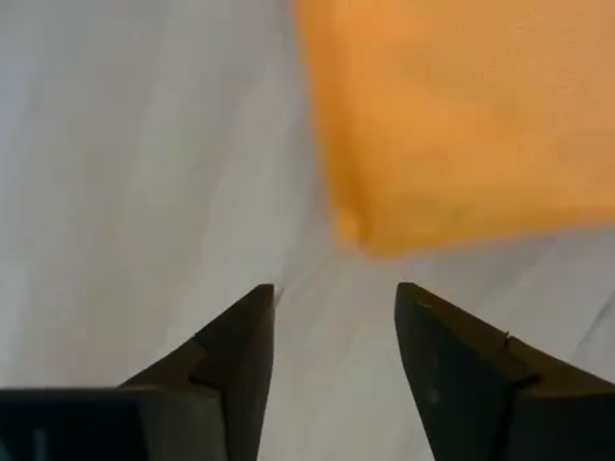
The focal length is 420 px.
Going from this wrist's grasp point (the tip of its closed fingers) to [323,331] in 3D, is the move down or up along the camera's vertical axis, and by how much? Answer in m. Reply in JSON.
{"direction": "down", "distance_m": 0.030}

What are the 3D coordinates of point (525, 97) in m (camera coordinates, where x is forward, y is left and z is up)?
(0.171, -0.089, 0.054)

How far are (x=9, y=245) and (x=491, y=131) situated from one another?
0.847ft

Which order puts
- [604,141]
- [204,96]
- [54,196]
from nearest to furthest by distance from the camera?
[604,141] → [204,96] → [54,196]

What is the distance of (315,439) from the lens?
21.6cm

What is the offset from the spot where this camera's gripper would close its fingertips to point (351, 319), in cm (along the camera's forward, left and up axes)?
(9.2, -1.5, -2.3)

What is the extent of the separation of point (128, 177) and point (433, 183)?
5.88 inches

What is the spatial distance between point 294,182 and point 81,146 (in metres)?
0.115

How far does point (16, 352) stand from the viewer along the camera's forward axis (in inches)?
9.55

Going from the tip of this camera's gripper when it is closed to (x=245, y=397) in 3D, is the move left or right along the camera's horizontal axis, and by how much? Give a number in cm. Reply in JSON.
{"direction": "left", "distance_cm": 1.8}

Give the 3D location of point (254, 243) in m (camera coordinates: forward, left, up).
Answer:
(0.204, 0.026, -0.007)

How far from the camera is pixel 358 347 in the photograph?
0.204 metres

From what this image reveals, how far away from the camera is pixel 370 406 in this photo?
20.8 centimetres

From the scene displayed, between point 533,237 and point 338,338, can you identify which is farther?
point 338,338

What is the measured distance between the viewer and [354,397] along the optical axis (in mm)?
208

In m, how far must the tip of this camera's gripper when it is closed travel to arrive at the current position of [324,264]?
0.090

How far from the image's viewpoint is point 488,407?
2.49 inches

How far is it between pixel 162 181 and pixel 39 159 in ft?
0.239

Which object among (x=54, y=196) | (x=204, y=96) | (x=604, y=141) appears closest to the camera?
(x=604, y=141)

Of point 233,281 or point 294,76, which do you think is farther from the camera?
point 233,281

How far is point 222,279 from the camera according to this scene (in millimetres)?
210

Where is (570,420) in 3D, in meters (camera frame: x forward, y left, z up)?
(0.047, -0.030, -0.022)

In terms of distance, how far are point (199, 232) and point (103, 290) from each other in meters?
0.068

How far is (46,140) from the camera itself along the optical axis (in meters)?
0.214

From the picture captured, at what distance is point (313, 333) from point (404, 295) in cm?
11.4

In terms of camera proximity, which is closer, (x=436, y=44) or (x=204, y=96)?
(x=436, y=44)

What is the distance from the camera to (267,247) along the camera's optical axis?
203mm
